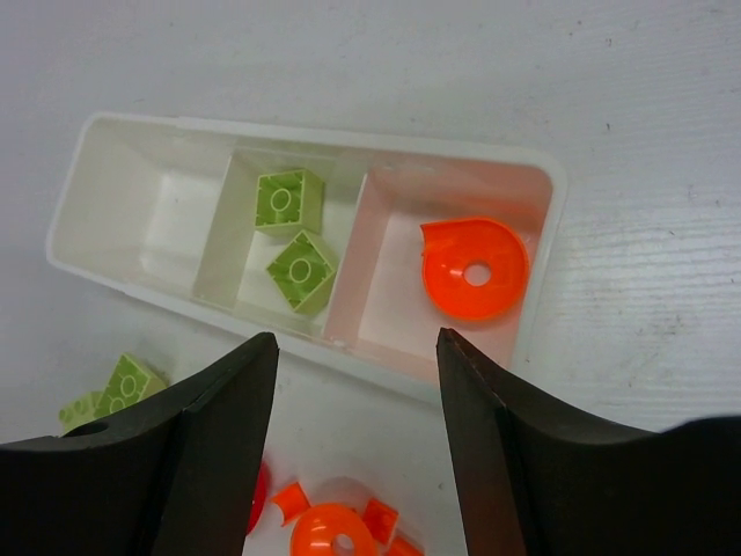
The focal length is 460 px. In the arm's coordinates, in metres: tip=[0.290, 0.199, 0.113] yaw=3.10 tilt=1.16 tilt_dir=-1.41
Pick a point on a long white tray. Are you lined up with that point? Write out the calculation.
Long white tray: pixel (139, 174)
Where the gripper would land if lowered straight down: (438, 358)
Offset right in the image ≈ -0.199 m
Offset up in the image ≈ 0.132 m
Image right, in the arm's axes = (cos(yaw), sin(yaw)) = (cos(3.10), sin(3.10)) = (-0.999, 0.042)
Image up, in the arm's axes = (-sin(yaw), cos(yaw)) = (-0.042, -0.999)
Move = offset right × image right + offset up × image up = -0.199 × (-0.999, 0.042) + 0.132 × (-0.042, -0.999) = (0.193, -0.140) m
New position = tip + move = (0.290, 0.199) + (0.193, -0.140) = (0.483, 0.059) m
Distance to move = √(0.193² + (-0.140)²) = 0.238 m
Lined up (within 0.02 m)? 0.238 ≥ 0.02, so no
